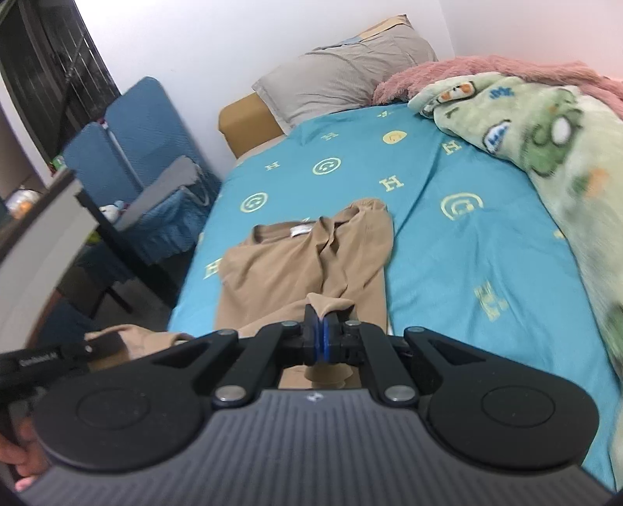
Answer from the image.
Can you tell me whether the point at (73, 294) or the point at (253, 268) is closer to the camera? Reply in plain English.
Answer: The point at (253, 268) sits closer.
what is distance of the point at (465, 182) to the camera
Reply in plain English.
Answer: Looks like 49.1 cm.
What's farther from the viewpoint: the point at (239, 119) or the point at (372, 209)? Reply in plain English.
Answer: The point at (239, 119), by depth.
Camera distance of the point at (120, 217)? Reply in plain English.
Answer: 112.3 cm, roughly.
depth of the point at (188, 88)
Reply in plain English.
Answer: Its depth is about 110.7 cm.
